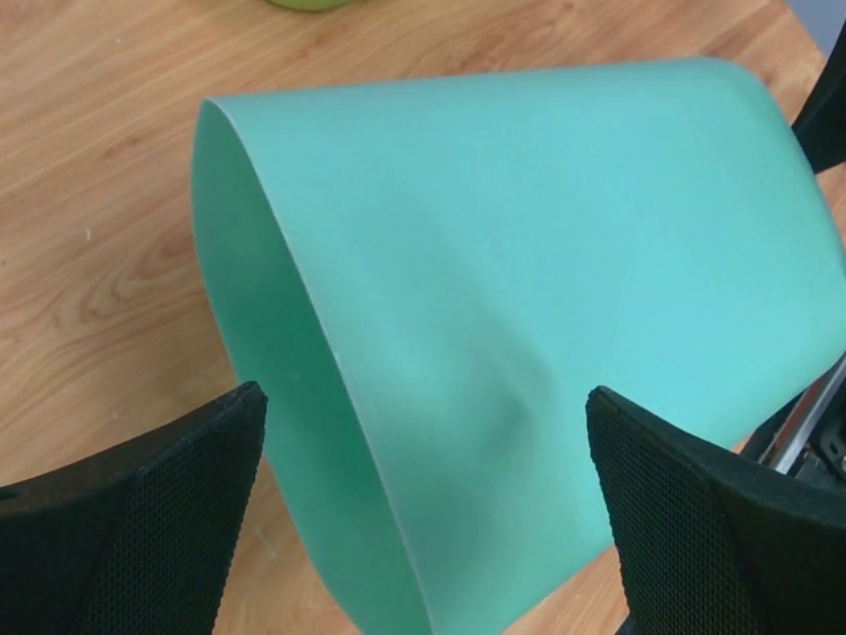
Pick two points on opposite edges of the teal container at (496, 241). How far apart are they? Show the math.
Actual size ≈ 18.4 cm
Opposite edges: (509, 73), (554, 588)
Apparent size = √((554 − 509)² + (588 − 73)²) = 517 px
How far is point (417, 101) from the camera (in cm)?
19.0
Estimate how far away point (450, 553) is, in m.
0.16
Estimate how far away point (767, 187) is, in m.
0.24
